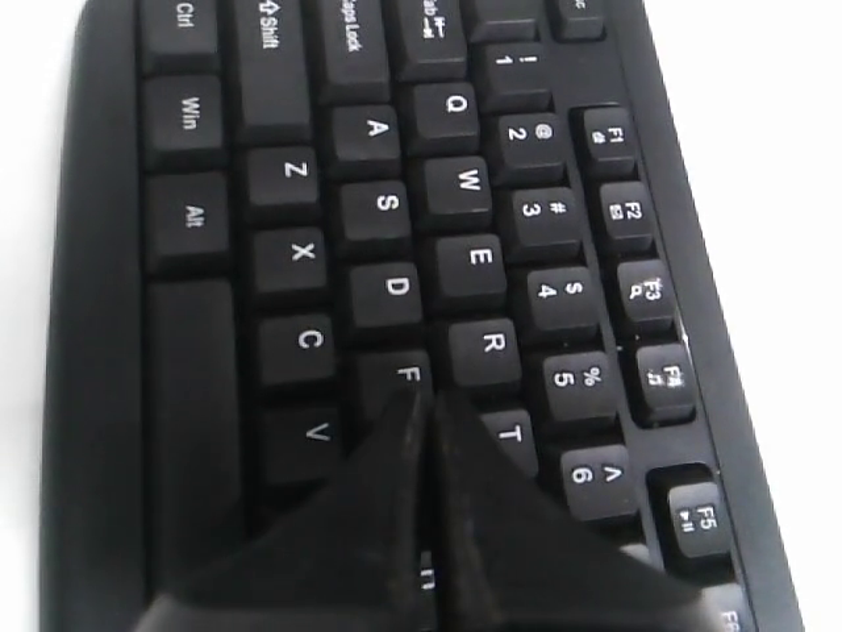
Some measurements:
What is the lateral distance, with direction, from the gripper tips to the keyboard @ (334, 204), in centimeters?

left 2.0 cm

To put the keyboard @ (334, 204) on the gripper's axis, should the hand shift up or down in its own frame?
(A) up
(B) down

(A) up

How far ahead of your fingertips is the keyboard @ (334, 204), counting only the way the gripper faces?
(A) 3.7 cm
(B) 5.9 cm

(A) 3.7 cm

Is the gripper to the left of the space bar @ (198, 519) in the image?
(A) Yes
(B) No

(B) No

